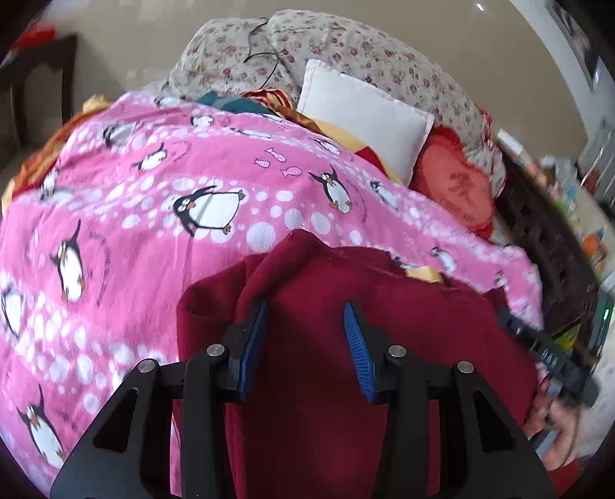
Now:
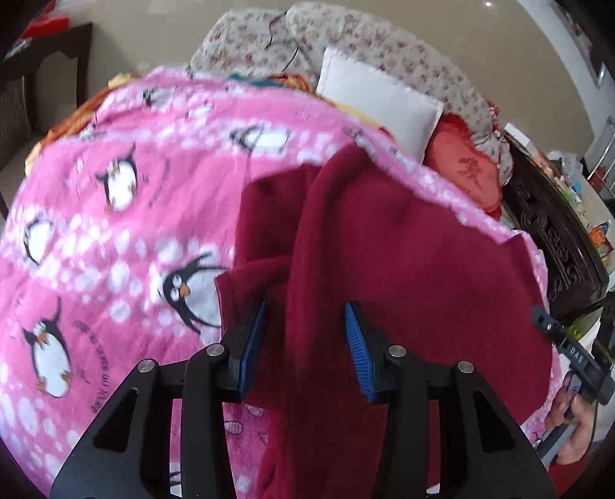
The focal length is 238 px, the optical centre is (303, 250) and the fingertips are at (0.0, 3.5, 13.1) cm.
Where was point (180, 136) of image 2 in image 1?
[123, 208]
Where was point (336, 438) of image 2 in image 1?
out of view
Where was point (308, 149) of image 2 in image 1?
[262, 220]
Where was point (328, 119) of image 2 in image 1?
[294, 164]
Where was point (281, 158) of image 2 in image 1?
[227, 240]
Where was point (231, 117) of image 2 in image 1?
[180, 174]
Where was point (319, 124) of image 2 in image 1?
[282, 174]
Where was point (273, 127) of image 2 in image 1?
[225, 190]
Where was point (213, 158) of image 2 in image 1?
[153, 245]
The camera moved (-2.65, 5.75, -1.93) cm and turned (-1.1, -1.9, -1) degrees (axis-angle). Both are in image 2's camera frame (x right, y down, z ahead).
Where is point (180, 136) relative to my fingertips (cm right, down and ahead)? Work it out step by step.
In image 1: (123, 208)
Lens distortion: too large to triangulate
Estimated depth ≈ 15.9 cm
Right of the camera ≈ -10.1 cm
Down from the camera ≈ -9.3 cm
From the fingertips = (right, down, depth) - fingertips = (-10.1, -9.3, 15.9) - (0.0, 3.5, 13.1) = (-10.1, -12.8, 2.8) cm
If I closed now, would that point be between the fingertips? no
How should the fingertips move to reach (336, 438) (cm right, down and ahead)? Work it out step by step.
In image 1: out of view, so can't triangulate
Estimated depth ≈ 9.2 cm
Right of the camera ≈ 1.7 cm
Down from the camera ≈ 9.5 cm
From the fingertips = (right, down, depth) - fingertips = (1.7, 9.5, 9.2) - (0.0, 3.5, 13.1) = (1.7, 6.0, -3.9) cm
If I closed now, would that point be between the fingertips? no
